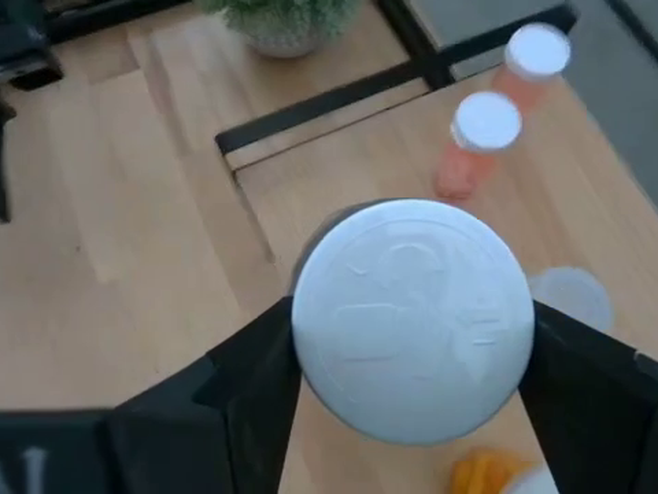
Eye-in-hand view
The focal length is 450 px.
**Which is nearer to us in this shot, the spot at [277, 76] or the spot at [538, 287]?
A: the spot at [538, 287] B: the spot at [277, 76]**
A

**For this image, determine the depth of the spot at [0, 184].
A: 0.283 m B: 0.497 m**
A

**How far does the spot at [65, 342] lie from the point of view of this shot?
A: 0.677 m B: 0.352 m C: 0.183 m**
B

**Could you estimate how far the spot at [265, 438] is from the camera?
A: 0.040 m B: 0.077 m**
B

